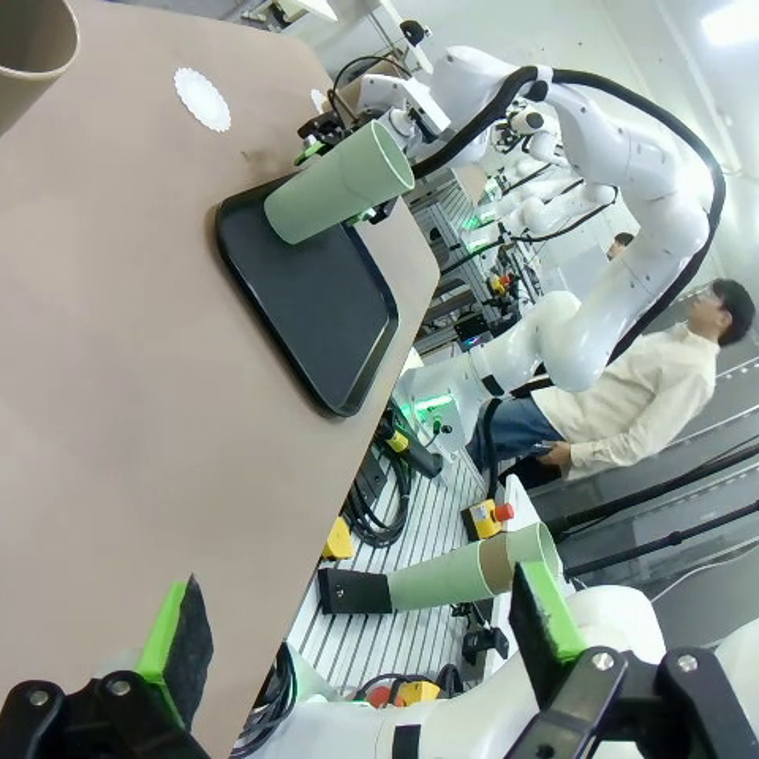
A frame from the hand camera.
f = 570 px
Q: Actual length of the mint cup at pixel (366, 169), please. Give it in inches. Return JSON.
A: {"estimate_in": 6.6}
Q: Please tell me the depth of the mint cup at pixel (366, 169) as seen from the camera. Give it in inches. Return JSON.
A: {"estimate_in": 21.9}
